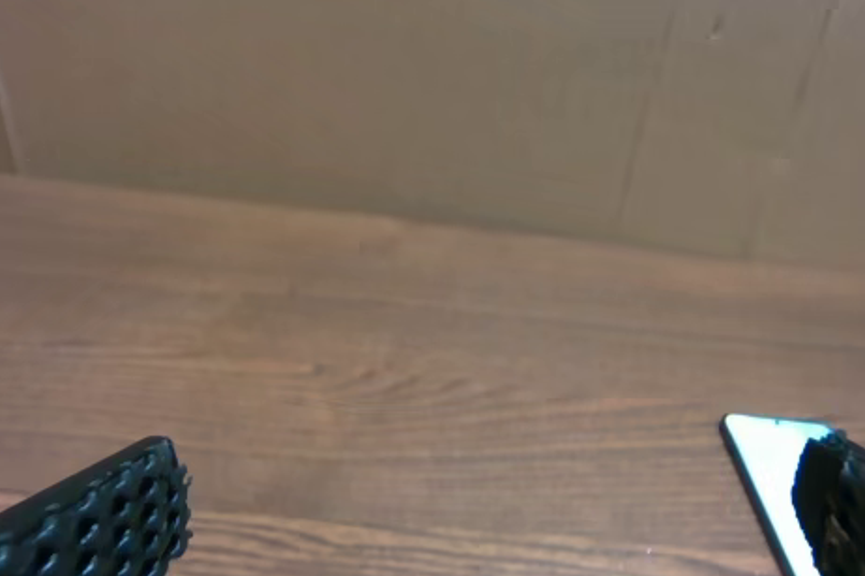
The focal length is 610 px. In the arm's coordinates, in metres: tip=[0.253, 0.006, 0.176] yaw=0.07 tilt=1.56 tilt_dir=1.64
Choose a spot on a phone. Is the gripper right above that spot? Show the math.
Phone: pixel (768, 459)
Where the gripper would land: below the picture
Offset right in the picture ≈ 0.204 m
Offset up in the picture ≈ 0.203 m
Picture right, in the arm's axes = (cos(yaw), sin(yaw)) = (cos(0.07), sin(0.07)) = (0.998, 0.070)
Picture up, in the arm's axes = (-sin(yaw), cos(yaw)) = (-0.070, 0.998)
Move = offset right × picture right + offset up × picture up = 0.204 × (0.998, 0.070) + 0.203 × (-0.070, 0.998) = (0.189, 0.217) m
New position = tip + move = (0.253, 0.006) + (0.189, 0.217) = (0.442, 0.223) m
Distance to move = √(0.189² + 0.217²) = 0.288 m
Lined up (within 0.02 m)? 0.288 ≥ 0.02, so no
